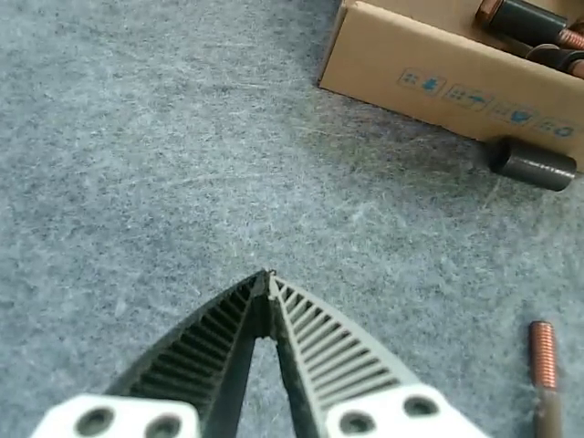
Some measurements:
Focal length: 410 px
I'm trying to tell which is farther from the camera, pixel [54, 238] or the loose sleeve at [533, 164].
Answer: The loose sleeve at [533, 164]
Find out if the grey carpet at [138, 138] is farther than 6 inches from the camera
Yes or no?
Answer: Yes
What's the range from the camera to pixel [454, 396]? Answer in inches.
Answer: 6.6 inches
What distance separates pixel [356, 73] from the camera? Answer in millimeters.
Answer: 187 millimeters
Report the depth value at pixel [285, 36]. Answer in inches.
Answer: 8.4 inches
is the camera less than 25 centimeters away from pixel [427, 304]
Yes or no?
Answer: Yes
